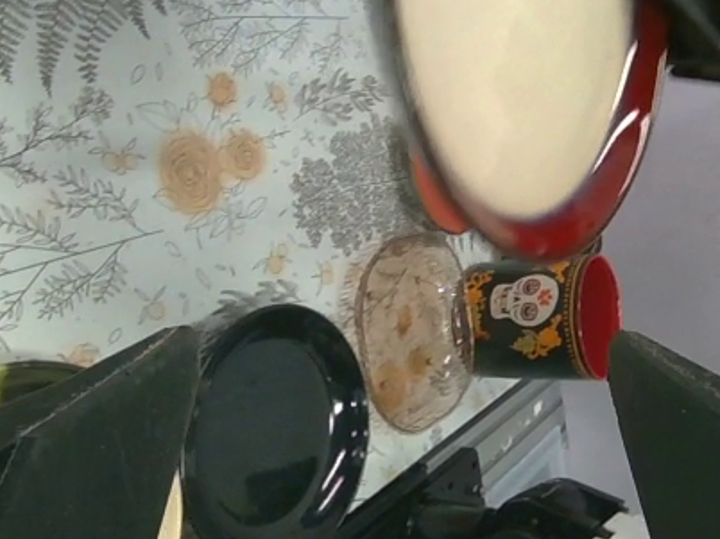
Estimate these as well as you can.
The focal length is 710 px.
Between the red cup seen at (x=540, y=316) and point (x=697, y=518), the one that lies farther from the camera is the red cup seen at (x=540, y=316).
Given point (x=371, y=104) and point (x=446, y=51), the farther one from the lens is point (x=371, y=104).
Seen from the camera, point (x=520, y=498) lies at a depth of 45.9cm.
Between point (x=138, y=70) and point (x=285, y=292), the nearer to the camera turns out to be point (x=138, y=70).
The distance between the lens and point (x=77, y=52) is 33.8cm.
